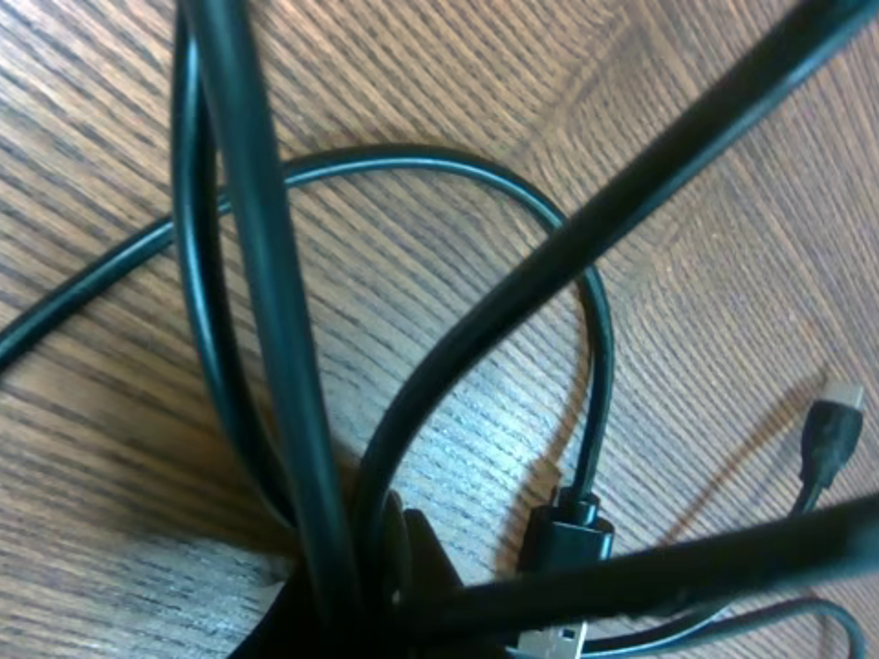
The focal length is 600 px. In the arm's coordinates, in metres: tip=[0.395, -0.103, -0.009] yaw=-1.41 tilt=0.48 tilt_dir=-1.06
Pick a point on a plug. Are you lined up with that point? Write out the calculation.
Plug: pixel (835, 420)
Spot straight below the gripper: (359, 523)
Offset right in the picture ~ 0.134 m
Offset up in the picture ~ -0.006 m, ignoring height (the point only appears above the landing spot because of the viewpoint)
Picture right, in the arm's axes = (cos(yaw), sin(yaw)) = (cos(-1.41), sin(-1.41)) = (0.160, -0.987)
Picture up, in the arm's axes = (-sin(yaw), cos(yaw)) = (0.987, 0.160)
Move = offset right * picture right + offset up * picture up = 0.134 * (0.160, -0.987) + (-0.006) * (0.987, 0.160) = (0.016, -0.133) m
Target = tip + move = (0.395, -0.103) + (0.016, -0.133) = (0.411, -0.236) m
Length of the move = sqrt(0.016**2 + (-0.133)**2) = 0.134 m
Lined up (within 0.02 m)? 0.134 >= 0.02, so no
